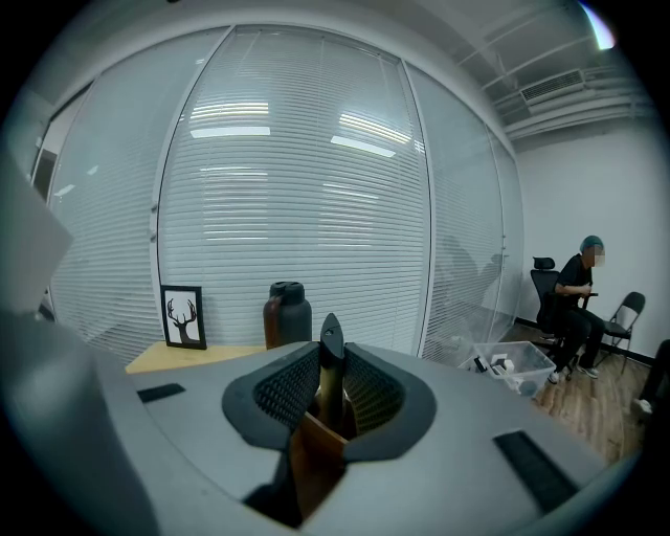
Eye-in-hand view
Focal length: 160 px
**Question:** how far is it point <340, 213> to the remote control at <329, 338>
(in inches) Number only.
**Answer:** 20.2

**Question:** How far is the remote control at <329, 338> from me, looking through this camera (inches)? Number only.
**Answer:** 3.9

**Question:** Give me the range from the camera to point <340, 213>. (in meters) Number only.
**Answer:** 0.549

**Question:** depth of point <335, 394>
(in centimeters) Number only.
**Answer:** 9.9

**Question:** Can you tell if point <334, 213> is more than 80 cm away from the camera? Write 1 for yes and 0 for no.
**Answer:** 0

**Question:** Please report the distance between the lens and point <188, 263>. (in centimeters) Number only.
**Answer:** 40.6

